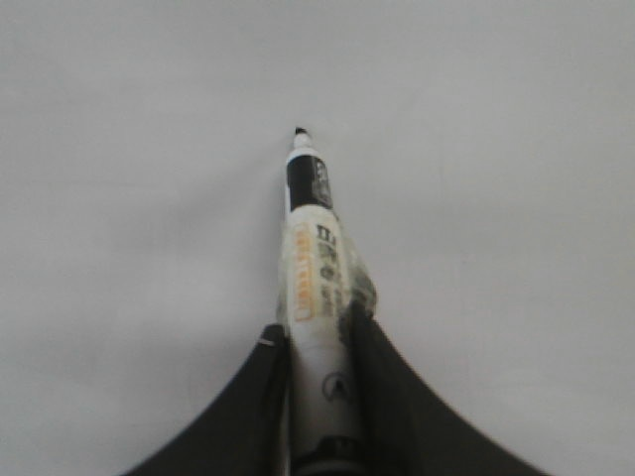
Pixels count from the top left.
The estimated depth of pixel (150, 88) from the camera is 19.7cm.
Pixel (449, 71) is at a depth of 19.5cm.
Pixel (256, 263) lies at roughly 21.6cm from the camera.
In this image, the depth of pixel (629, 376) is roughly 22.7cm.
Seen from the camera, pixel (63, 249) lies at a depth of 21.6cm.
